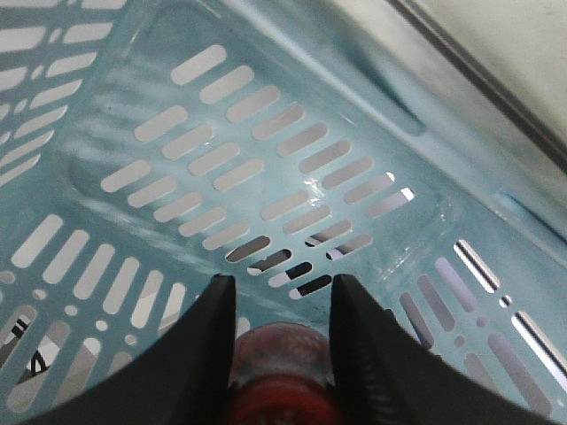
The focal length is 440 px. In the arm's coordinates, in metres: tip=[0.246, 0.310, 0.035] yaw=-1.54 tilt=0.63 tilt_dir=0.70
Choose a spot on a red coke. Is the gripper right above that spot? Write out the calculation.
Red coke: pixel (282, 397)
Where the gripper would land: (286, 309)
Offset right in the image ≈ 0.013 m
Offset up in the image ≈ -0.013 m
Image right, in the arm's axes = (cos(yaw), sin(yaw)) = (cos(-1.54), sin(-1.54)) = (0.031, -1.000)
Image up, in the arm's axes = (-sin(yaw), cos(yaw)) = (1.000, 0.031)
Move = offset right × image right + offset up × image up = 0.013 × (0.031, -1.000) + (-0.013) × (1.000, 0.031) = (-0.013, -0.013) m
Target = tip + move = (0.246, 0.310) + (-0.013, -0.013) = (0.233, 0.297) m
Distance to move = √((-0.013)² + (-0.013)²) = 0.018 m
Lined up (within 0.02 m)? 0.018 < 0.02, so yes
